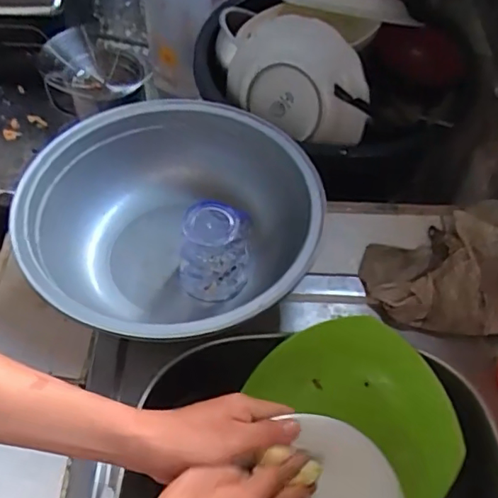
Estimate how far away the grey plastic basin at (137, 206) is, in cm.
58.2
